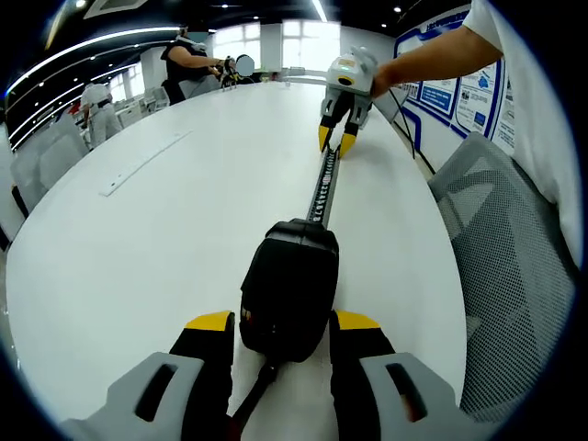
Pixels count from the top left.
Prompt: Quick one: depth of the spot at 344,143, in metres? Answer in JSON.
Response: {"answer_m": 0.319}

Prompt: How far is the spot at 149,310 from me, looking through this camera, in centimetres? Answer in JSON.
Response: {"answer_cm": 13.5}

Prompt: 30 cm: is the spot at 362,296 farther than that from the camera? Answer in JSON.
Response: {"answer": false}

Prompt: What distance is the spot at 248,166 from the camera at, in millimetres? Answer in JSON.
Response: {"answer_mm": 307}

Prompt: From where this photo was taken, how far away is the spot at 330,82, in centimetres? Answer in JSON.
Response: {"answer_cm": 25.5}

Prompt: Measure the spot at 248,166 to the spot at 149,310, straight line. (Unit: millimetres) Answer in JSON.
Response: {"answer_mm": 255}

